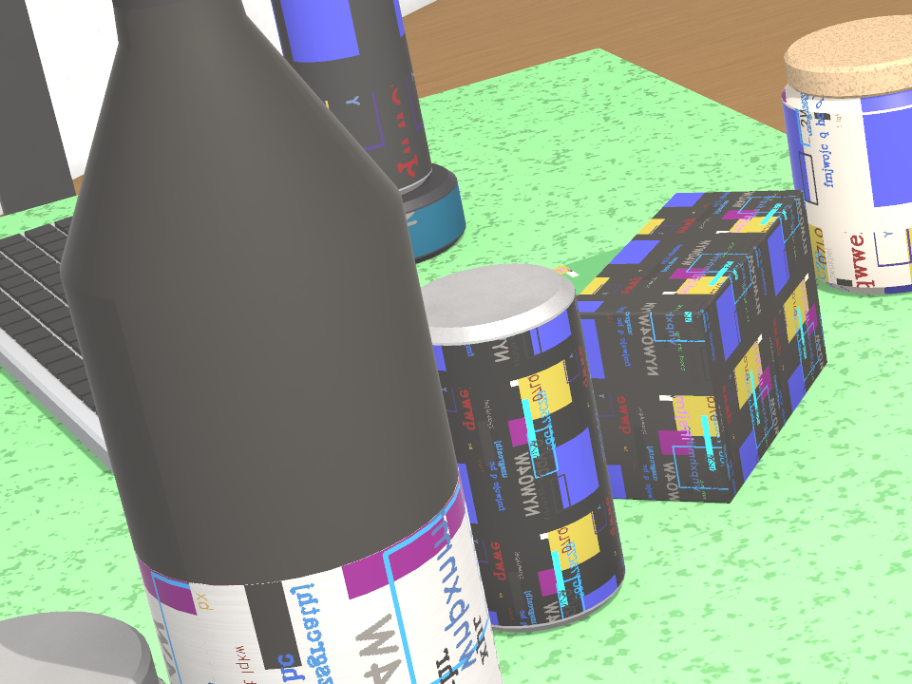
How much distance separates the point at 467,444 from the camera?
0.805 m

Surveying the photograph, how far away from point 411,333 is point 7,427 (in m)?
0.586

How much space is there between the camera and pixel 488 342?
78.7cm

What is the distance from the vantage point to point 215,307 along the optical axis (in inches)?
21.19

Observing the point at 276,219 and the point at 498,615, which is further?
the point at 498,615

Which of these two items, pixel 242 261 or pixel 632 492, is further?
pixel 632 492

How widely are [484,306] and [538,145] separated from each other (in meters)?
0.582

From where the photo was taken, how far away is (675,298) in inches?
34.87

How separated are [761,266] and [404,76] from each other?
1.104ft

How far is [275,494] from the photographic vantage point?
55.7cm

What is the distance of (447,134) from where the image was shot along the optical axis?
143.3cm

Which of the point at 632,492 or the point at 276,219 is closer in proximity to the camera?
the point at 276,219

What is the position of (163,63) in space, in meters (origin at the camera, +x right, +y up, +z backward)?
(-0.069, 0.066, -0.543)

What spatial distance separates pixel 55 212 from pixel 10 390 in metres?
0.296

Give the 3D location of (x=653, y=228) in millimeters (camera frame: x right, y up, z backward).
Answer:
(83, 48, -963)

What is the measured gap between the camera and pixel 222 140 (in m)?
0.541

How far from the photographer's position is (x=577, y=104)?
144.1 cm
